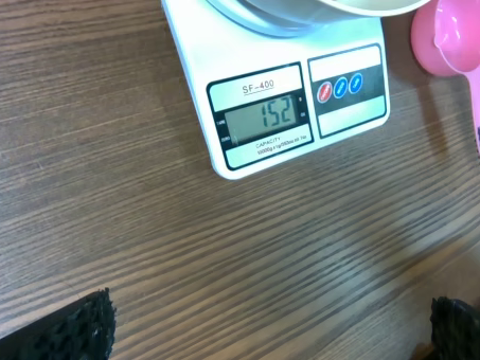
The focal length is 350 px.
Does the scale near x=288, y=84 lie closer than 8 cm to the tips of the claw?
no
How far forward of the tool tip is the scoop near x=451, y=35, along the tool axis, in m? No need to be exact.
Around 0.26 m to go.
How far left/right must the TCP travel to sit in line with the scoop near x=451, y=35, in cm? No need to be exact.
Close to 15 cm to the right.
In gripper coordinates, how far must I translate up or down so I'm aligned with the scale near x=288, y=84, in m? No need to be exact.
It's 0.04 m up.
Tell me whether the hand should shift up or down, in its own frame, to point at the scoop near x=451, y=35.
Shift up.
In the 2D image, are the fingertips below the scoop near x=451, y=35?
Yes.
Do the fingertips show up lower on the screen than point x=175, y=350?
No.
